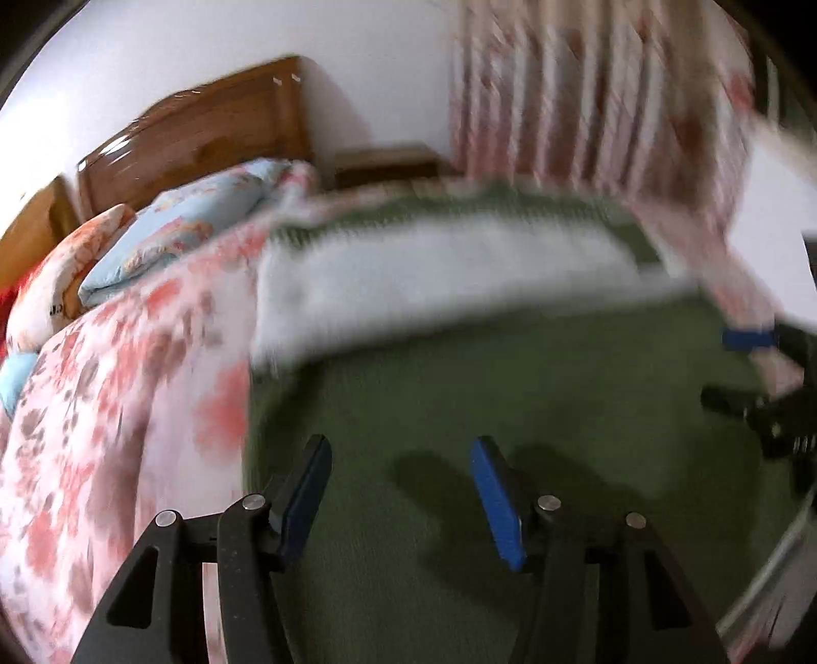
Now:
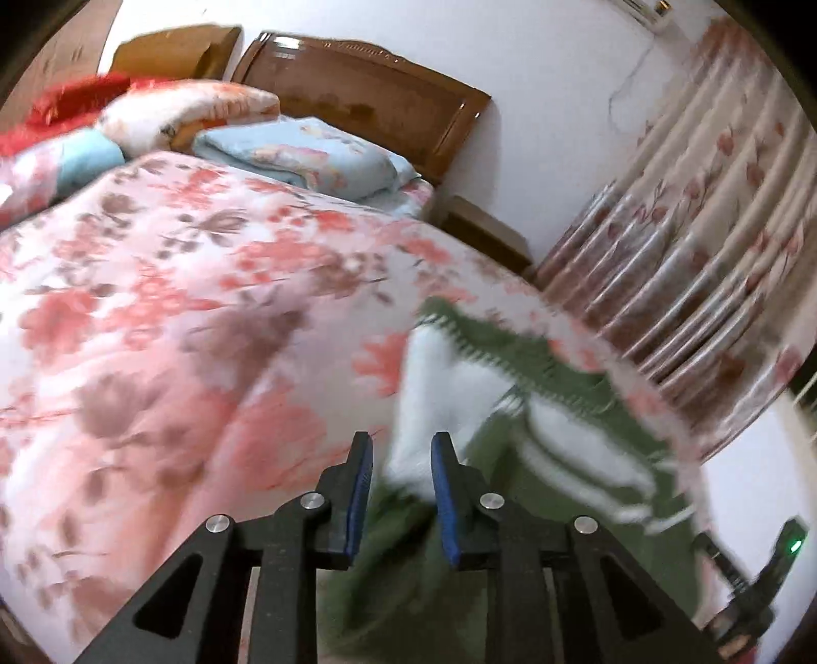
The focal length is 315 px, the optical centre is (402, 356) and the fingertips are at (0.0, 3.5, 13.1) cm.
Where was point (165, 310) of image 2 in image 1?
[75, 492]
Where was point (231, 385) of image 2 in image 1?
[120, 528]
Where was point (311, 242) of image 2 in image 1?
[142, 338]
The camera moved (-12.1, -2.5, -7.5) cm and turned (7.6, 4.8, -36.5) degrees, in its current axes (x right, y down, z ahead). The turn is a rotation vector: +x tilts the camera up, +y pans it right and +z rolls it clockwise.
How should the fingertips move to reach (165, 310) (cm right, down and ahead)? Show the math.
Match in image 1: (75, 492)
Lens distortion: too large to triangulate
Depth by eye: about 17.3 cm
Right of the camera: about -16.6 cm
Down from the camera: about -3.3 cm
Offset = (right, down, depth) - fingertips = (-16.6, -3.3, 17.3) - (0.0, 3.5, 13.1) = (-16.6, -6.8, 4.2) cm
Between the fingers? no
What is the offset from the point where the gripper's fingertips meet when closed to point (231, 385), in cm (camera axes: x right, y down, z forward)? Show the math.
Match in image 1: (120, 528)
Lens distortion: too large to triangulate
Depth by eye: about 16.5 cm
Right of the camera: about -10.1 cm
Down from the camera: about 1.7 cm
Offset = (right, down, depth) - fingertips = (-10.1, 1.7, 16.5) - (0.0, 3.5, 13.1) = (-10.1, -1.8, 3.4) cm
Between the fingers? no
